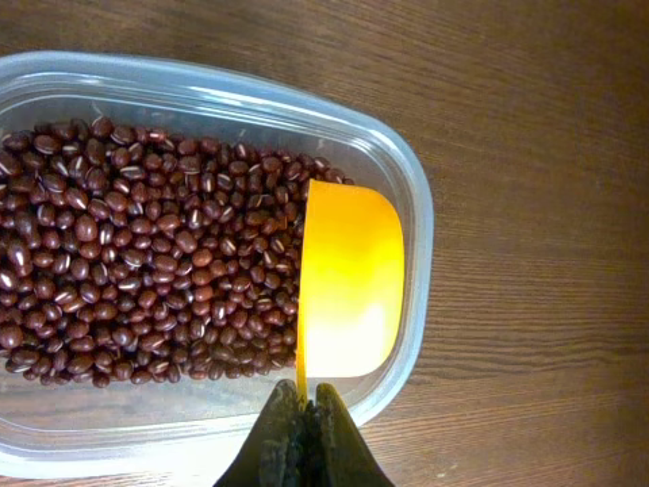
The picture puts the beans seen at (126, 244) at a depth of 14.9 cm.
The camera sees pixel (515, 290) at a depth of 30.9 cm.
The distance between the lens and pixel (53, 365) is 14.2 cm.
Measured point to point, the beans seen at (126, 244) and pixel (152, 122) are 4.2 cm apart.
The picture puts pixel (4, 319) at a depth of 13.1 cm.
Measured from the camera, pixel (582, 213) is 33.7 cm away.
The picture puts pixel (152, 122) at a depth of 14.4 cm.
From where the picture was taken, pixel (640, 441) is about 40.2 cm away.
